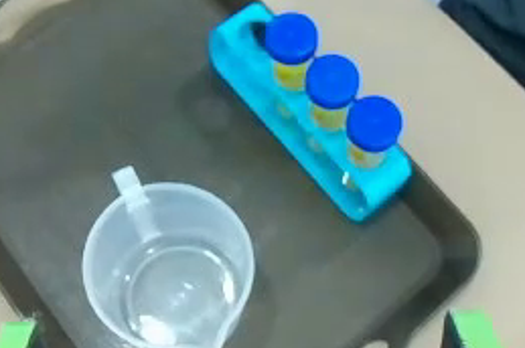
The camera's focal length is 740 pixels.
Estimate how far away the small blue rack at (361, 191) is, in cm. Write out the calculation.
Physical size ≈ 17.1 cm
Edges: (221, 24), (388, 198)
Size in pixels = √((388 - 221)² + (198 - 24)²) = 241 px
Depth = focal length · physical size / size in pixels = 740 · 17.1 / 241 = 52.5 cm
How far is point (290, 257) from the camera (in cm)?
51.7
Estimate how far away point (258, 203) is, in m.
0.533
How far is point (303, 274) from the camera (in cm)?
51.2
